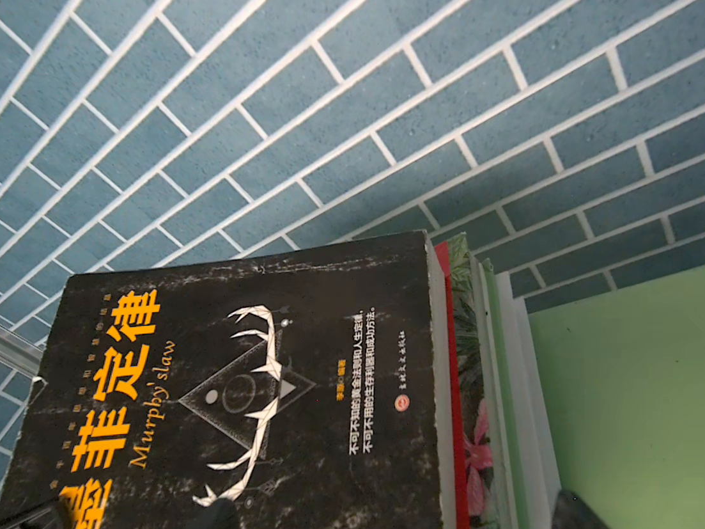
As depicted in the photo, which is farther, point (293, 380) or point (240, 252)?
point (240, 252)

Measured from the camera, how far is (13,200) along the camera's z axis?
0.54m

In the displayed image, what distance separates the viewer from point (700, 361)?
192mm

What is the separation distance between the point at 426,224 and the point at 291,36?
203 millimetres

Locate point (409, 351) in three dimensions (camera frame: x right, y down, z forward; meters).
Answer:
(0.027, 0.037, 0.195)

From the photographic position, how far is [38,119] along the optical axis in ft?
1.48

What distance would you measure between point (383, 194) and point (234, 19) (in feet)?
0.62

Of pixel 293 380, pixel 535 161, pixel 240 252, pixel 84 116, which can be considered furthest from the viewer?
pixel 240 252

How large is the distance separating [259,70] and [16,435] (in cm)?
70.9

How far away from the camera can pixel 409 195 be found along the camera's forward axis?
16.70 inches

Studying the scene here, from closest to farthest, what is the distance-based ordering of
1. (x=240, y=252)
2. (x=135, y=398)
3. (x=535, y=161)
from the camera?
(x=135, y=398) < (x=535, y=161) < (x=240, y=252)

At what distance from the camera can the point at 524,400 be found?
0.658 ft

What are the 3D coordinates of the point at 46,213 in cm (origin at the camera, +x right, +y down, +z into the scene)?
(-35.8, -5.5, 54.1)

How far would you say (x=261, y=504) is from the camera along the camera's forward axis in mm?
191

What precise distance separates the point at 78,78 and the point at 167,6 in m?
0.12

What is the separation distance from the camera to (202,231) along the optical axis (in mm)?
510

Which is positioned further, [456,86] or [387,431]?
[456,86]

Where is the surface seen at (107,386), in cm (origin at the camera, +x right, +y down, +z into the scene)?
(-13.3, 6.3, 24.8)

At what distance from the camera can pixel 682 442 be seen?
0.18m

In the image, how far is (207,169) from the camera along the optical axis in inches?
17.65

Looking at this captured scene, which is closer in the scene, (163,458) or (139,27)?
(163,458)

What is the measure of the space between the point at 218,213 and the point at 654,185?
43.2cm

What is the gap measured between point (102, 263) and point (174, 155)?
225 millimetres
